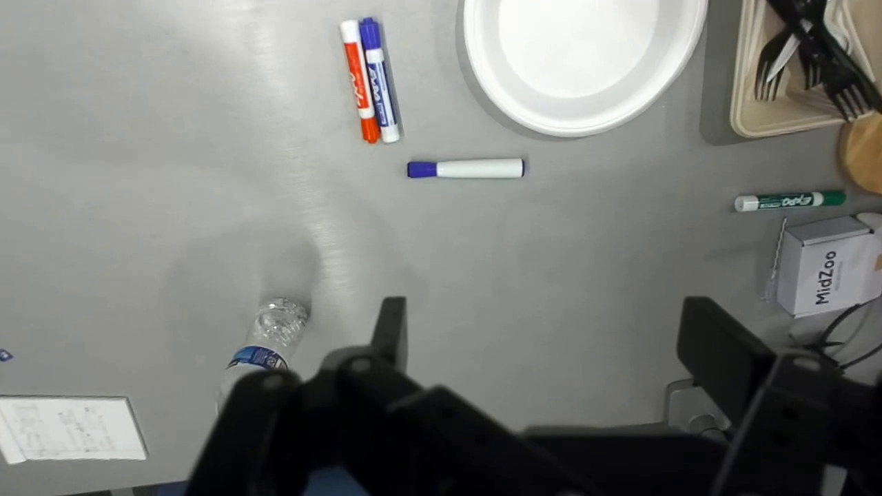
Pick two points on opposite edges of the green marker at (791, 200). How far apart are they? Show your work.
True size ≈ 12.8 cm
Edge pixels: (733, 204), (846, 197)
Size in the image = √((846 - 733)² + (204 - 197)²) = 113 px
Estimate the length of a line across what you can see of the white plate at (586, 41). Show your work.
True size ≈ 20.7 cm
Edge pixels: (470, 68), (682, 68)
Size in the image = 682 - 470 = 212 px
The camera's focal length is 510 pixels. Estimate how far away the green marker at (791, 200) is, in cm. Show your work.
Distance = focal length × true size / size in the image = 510 × 12.8 / 113 = 57.8 cm
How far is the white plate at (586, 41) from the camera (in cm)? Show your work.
Distance = focal length × true size / size in the image = 510 × 20.7 / 212 = 49.8 cm
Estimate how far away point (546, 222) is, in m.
0.605
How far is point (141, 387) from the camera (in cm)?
71.8
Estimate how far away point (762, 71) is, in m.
0.511
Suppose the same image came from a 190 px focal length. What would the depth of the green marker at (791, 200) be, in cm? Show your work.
Distance = focal length × true size / size in the image = 190 × 12.8 / 113 = 21.5 cm
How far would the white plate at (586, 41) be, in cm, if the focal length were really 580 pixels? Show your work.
Distance = focal length × true size / size in the image = 580 × 20.7 / 212 = 56.6 cm
